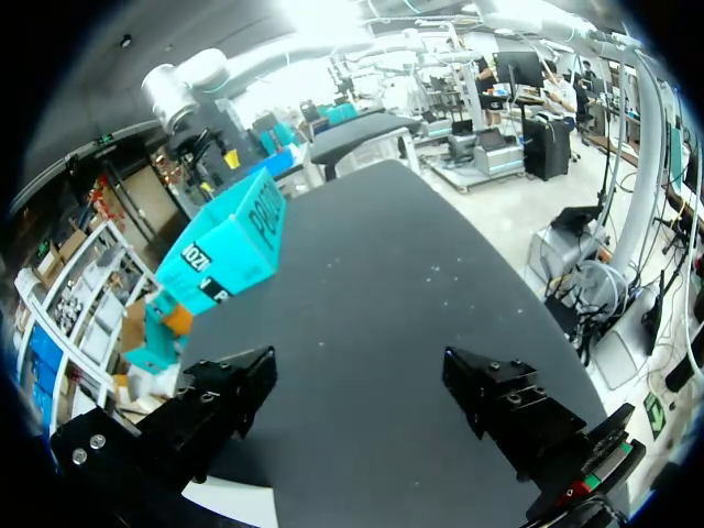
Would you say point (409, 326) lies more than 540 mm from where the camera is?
no
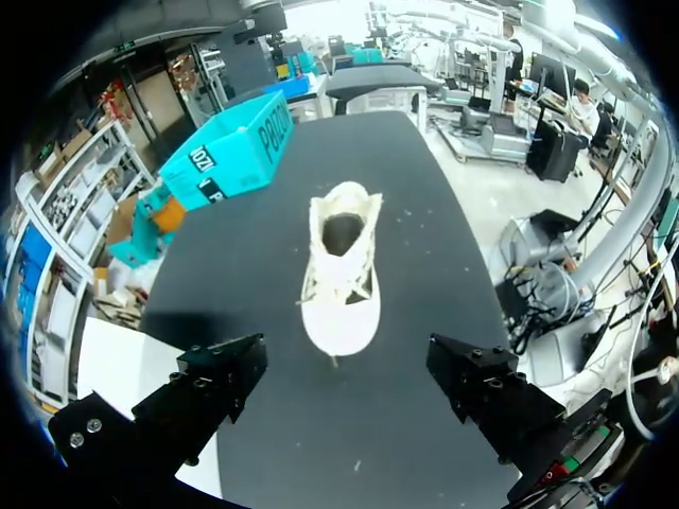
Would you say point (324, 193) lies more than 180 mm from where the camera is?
yes
